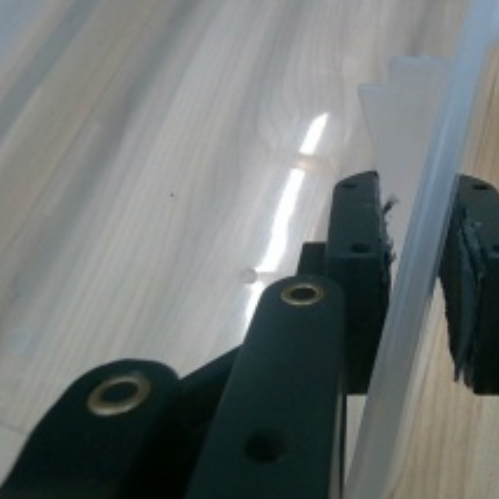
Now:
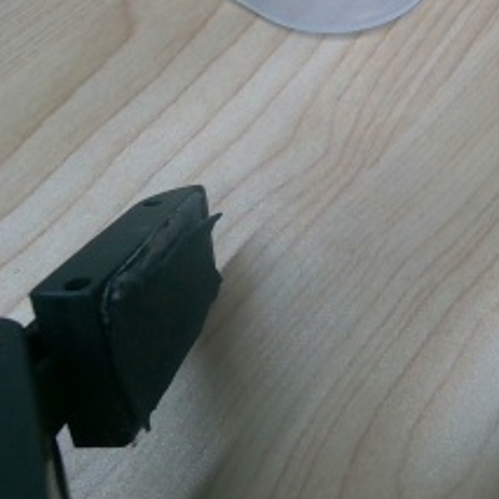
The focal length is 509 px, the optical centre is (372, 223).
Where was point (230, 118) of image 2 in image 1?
out of view
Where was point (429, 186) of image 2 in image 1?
out of view
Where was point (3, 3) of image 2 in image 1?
out of view
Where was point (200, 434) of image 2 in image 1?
out of view
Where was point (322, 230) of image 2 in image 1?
out of view
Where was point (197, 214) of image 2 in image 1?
on the gripper
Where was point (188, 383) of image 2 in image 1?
out of view
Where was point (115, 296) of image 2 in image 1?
on the gripper
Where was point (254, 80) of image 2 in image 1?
out of view
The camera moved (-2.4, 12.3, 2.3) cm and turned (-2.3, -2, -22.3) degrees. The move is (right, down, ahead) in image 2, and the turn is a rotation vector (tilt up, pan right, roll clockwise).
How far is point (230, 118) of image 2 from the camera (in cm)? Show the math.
In image 1: out of view, so can't triangulate
Depth ≈ 11.7 cm
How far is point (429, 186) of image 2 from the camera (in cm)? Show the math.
In image 1: out of view, so can't triangulate
Depth ≈ 11.0 cm
